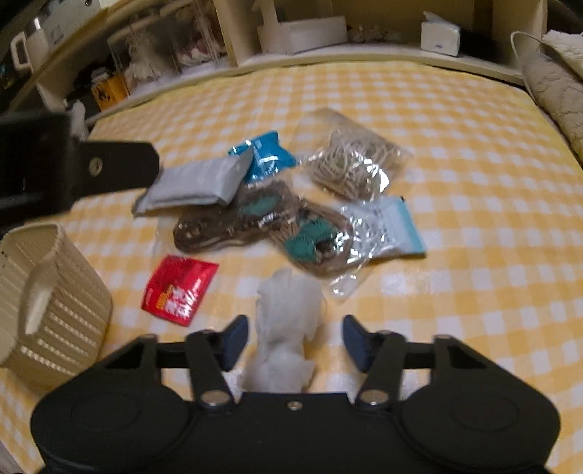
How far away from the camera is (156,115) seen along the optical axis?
1.487 feet

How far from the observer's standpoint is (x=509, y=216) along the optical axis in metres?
0.21

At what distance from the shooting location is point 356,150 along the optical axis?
0.799 ft

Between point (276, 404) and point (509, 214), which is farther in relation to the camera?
point (509, 214)

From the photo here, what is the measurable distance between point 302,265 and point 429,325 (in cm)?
11.0

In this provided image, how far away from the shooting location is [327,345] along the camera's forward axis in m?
0.18

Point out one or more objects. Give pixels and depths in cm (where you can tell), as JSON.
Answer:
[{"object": "grey pouch", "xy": [198, 182], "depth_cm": 26.8}, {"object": "yellow checked bed", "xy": [455, 152], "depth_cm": 26.3}, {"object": "cream basket", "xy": [44, 306]}, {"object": "red packet", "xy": [178, 289], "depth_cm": 22.2}, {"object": "white fluffy wad", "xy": [285, 327], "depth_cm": 12.7}]

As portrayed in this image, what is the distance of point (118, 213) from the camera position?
0.30 metres

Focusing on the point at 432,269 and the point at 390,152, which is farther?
the point at 390,152

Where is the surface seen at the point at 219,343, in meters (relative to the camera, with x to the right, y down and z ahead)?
(-0.029, 0.034, 0.096)

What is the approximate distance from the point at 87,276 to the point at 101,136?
0.49 meters

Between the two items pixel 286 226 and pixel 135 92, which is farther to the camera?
pixel 135 92

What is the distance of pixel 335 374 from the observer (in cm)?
17.1

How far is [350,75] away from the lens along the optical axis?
0.41 m

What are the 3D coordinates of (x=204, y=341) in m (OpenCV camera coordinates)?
(-0.031, 0.030, 0.085)

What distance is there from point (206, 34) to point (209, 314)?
24.48 inches

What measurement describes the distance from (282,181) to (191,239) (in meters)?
0.11

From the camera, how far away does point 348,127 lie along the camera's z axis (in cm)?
26.4
